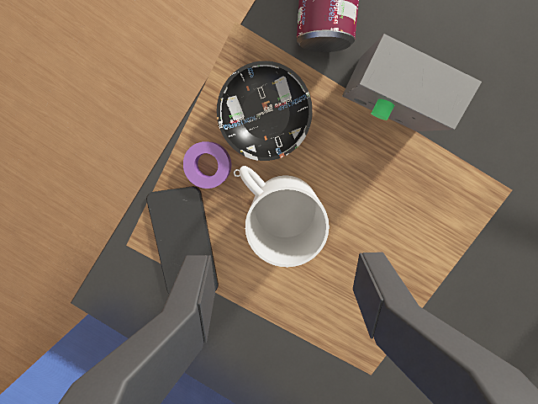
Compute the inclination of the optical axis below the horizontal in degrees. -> 78°.
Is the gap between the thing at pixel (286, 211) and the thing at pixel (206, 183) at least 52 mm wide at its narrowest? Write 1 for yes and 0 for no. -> 0
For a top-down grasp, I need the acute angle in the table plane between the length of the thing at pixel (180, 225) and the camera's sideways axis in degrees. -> 82°.
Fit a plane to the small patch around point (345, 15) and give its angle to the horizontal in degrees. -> 27°.
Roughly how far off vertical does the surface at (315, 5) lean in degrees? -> 59°.
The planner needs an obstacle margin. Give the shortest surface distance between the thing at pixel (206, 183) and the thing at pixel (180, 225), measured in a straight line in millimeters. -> 6 mm.
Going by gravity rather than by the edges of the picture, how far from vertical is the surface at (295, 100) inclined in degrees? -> 48°.
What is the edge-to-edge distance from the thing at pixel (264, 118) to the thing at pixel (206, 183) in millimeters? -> 15 mm.
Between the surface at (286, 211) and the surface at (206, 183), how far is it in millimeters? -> 116 mm.
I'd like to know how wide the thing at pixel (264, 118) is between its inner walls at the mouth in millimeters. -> 109 mm.
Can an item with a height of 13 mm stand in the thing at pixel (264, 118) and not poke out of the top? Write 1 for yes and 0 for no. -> 1
